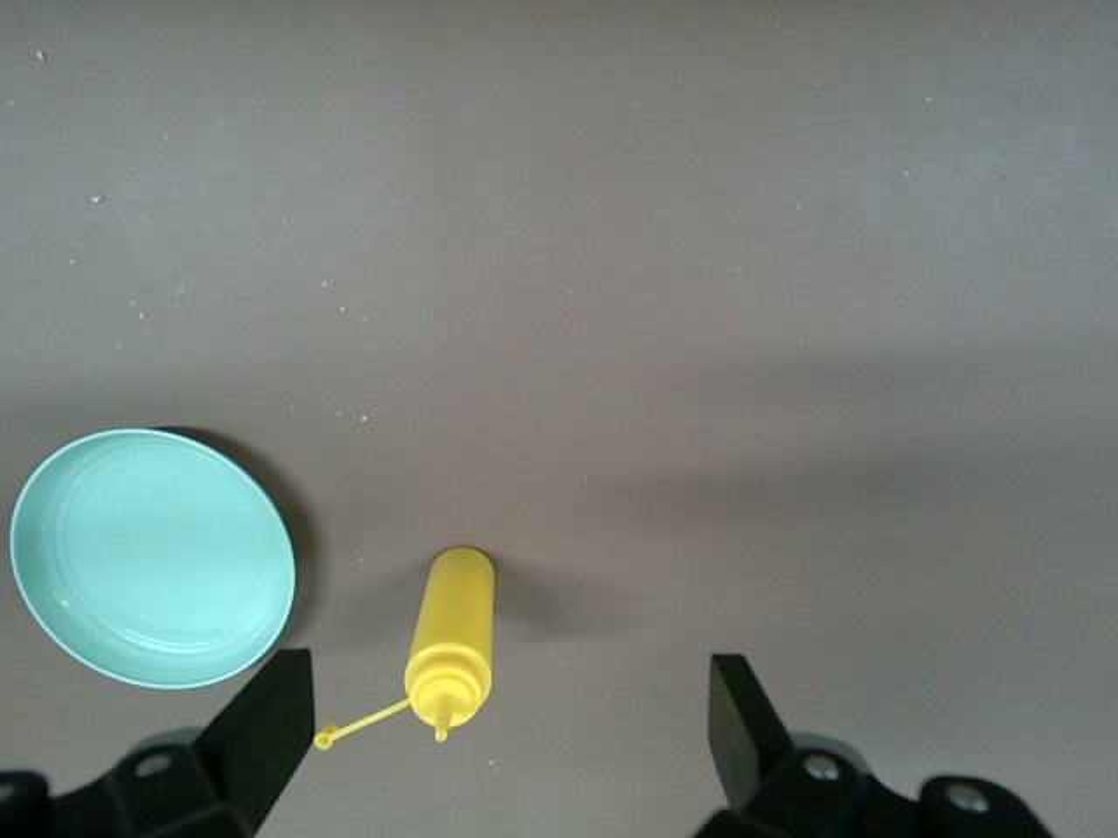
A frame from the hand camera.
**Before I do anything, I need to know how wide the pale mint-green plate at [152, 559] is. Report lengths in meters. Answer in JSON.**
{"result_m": 0.200}

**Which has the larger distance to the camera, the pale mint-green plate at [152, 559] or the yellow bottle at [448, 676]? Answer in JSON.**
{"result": "pale mint-green plate"}

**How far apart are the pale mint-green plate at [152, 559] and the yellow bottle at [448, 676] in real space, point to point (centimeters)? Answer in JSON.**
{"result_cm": 28.4}

